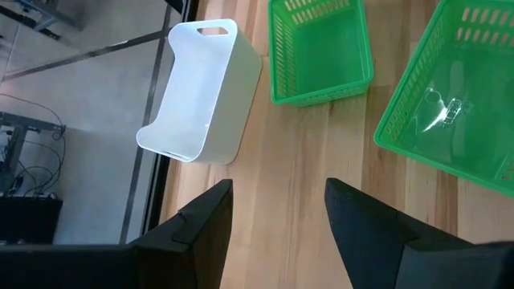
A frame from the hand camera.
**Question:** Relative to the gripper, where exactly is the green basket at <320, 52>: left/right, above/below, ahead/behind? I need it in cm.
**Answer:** 7.2 cm to the right; 5.6 cm up; 27.8 cm forward

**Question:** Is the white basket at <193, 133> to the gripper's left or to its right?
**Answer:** Left

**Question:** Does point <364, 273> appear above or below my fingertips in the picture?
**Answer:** Below

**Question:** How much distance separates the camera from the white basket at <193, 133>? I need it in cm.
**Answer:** Approx. 44.5 cm

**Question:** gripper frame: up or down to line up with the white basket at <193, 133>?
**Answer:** Down

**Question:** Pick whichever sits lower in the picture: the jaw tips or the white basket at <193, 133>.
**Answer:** The jaw tips

